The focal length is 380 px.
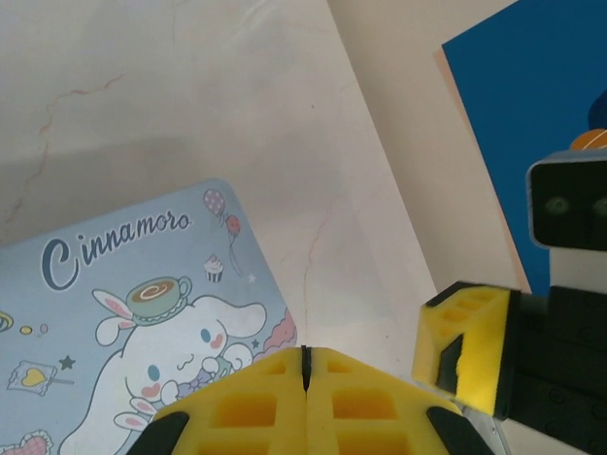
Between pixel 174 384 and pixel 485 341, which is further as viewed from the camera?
pixel 174 384

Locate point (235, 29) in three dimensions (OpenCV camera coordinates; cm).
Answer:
(-7.6, -22.2, 42.4)

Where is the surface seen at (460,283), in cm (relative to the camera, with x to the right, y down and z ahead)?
(7.7, 2.8, 18.7)

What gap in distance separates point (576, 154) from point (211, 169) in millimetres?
273

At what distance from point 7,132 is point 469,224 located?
23.63 inches

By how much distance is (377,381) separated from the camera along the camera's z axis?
73mm

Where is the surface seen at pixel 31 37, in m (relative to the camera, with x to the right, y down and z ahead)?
(-0.188, -0.131, 0.259)

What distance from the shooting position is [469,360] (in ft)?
0.492

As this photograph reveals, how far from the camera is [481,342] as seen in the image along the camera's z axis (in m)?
0.157

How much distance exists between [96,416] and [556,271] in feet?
0.714

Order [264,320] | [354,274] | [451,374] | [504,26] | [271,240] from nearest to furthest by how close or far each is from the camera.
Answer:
[451,374], [264,320], [271,240], [354,274], [504,26]

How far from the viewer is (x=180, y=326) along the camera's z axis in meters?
0.205

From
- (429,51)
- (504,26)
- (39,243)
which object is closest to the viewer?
(39,243)

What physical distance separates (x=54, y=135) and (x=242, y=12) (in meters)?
0.283

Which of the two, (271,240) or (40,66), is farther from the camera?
(271,240)

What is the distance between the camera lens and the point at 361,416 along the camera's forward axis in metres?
0.072

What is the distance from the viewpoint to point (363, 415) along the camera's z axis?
0.072 m

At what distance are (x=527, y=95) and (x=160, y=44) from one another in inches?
19.05

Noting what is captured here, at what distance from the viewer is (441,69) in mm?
587

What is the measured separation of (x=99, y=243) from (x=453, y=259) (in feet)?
1.931

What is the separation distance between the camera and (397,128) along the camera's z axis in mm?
649

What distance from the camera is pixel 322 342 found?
1.295 feet

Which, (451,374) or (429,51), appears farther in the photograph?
(429,51)
